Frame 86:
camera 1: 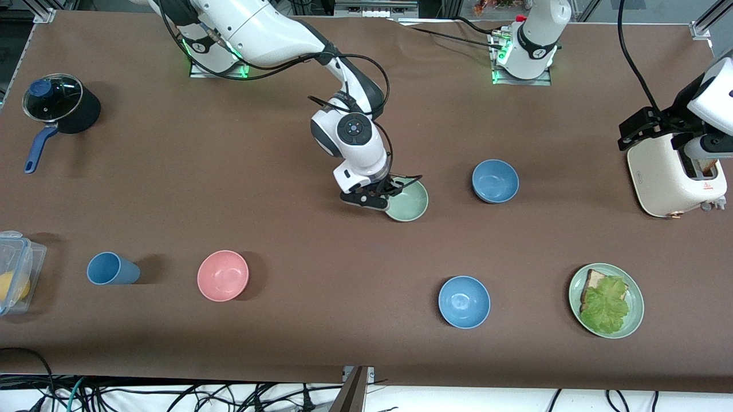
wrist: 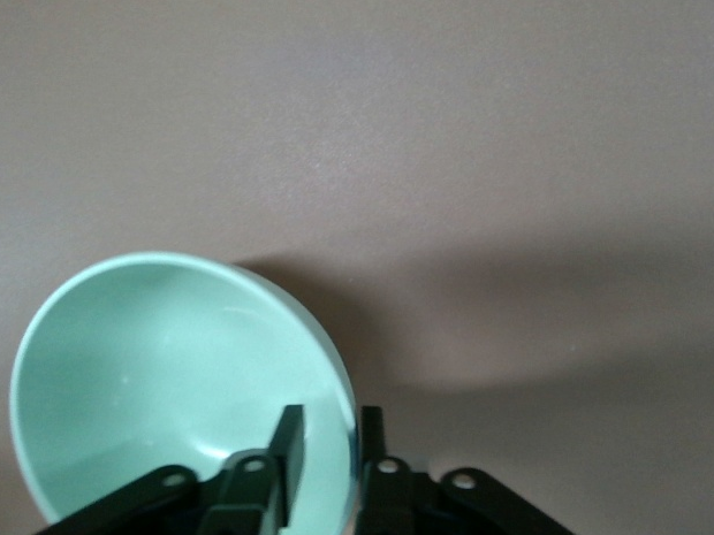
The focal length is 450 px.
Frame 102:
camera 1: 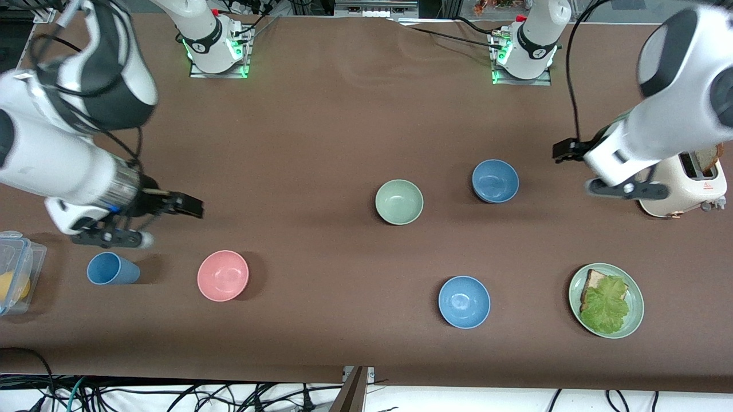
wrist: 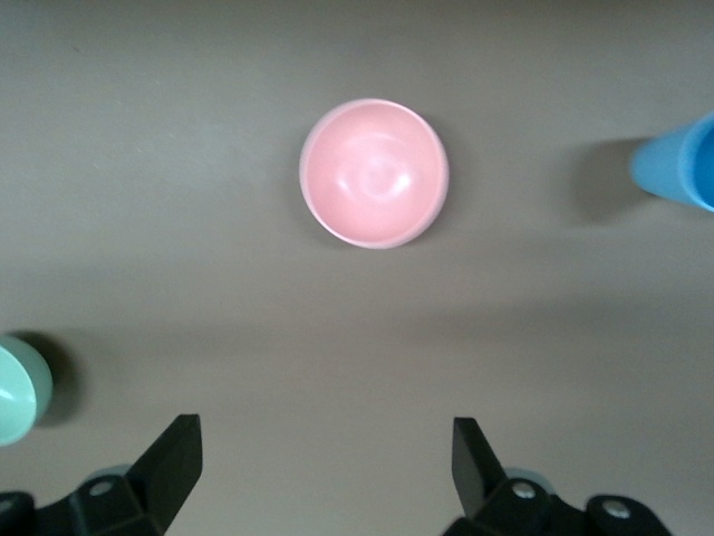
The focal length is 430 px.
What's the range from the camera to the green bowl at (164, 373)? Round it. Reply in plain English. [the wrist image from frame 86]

0.21 m, roughly.

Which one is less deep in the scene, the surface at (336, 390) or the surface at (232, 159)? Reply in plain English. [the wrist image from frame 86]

The surface at (336, 390) is in front.

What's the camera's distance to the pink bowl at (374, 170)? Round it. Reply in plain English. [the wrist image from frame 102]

It's roughly 0.44 m from the lens.

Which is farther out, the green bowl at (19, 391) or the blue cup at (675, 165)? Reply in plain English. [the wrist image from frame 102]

That's the green bowl.

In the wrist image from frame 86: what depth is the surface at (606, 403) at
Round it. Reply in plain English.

That's 0.18 m.

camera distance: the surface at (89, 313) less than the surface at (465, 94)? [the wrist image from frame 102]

No.

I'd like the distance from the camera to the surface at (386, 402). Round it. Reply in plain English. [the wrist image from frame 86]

0.20 m, roughly.

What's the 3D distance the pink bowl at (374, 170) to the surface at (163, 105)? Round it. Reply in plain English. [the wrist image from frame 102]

Best guess: 0.24 m.

